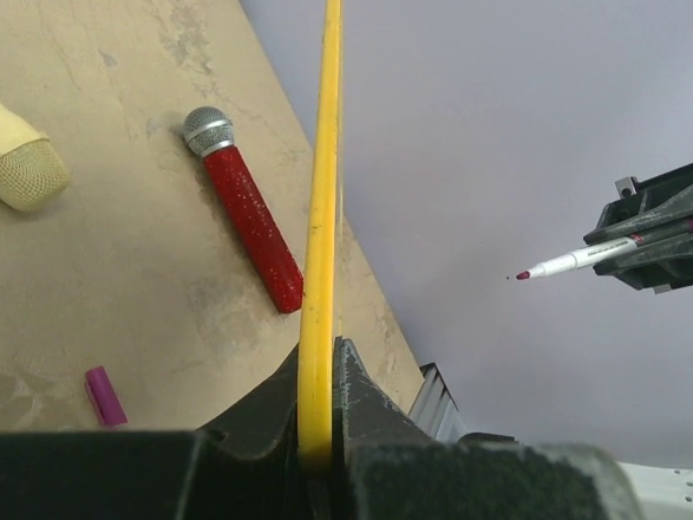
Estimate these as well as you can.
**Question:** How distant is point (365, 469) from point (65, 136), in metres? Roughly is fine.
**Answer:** Point (65, 136) and point (365, 469) are 0.42 metres apart.

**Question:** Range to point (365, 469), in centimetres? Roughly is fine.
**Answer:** Point (365, 469) lies at roughly 3 centimetres from the camera.

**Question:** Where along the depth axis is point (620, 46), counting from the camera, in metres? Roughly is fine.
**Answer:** The depth of point (620, 46) is 0.59 metres.

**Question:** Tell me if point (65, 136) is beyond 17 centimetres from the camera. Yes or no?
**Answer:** yes

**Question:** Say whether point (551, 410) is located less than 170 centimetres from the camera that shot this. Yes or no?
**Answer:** yes

